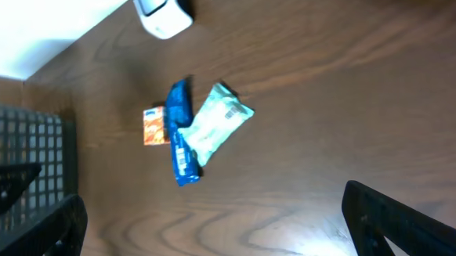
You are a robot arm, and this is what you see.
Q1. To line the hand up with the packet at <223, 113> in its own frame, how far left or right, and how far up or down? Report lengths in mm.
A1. right: 25, then down: 99

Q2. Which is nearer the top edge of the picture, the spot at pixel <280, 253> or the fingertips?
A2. the fingertips

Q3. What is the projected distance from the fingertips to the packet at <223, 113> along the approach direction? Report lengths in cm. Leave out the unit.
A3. 30.7

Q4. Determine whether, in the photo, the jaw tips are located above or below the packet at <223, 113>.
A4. below

